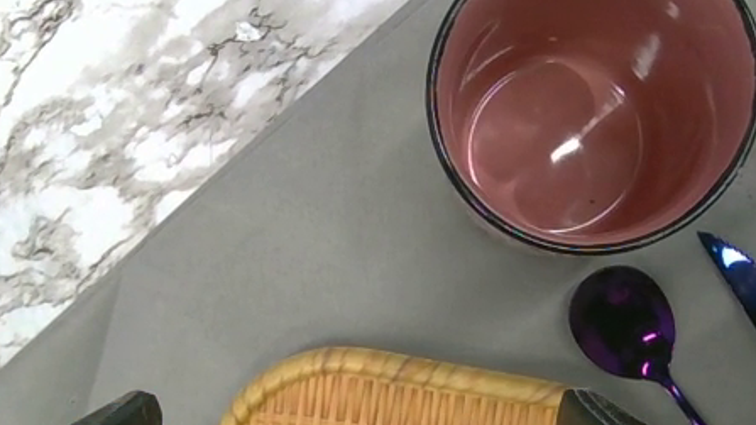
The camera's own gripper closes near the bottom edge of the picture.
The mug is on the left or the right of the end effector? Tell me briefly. Right, judging by the image.
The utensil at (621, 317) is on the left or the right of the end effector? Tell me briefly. Right, judging by the image.
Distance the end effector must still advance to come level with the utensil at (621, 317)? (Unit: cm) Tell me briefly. 10.0 cm or so.
